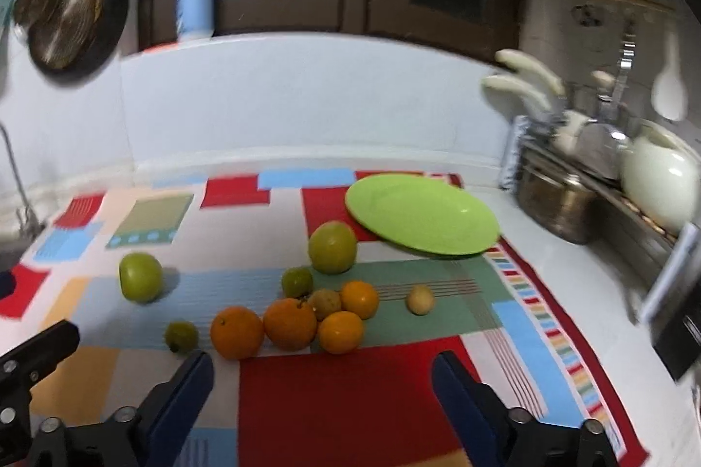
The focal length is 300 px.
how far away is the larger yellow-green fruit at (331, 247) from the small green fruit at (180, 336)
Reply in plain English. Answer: That's roughly 6.1 inches.
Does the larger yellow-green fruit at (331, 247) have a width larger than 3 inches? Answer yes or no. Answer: no
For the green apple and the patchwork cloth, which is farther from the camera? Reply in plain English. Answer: The green apple, by depth.
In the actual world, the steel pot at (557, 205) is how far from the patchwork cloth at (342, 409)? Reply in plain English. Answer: I get 18.4 inches.
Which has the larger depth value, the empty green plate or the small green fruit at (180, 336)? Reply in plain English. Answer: It's the empty green plate.
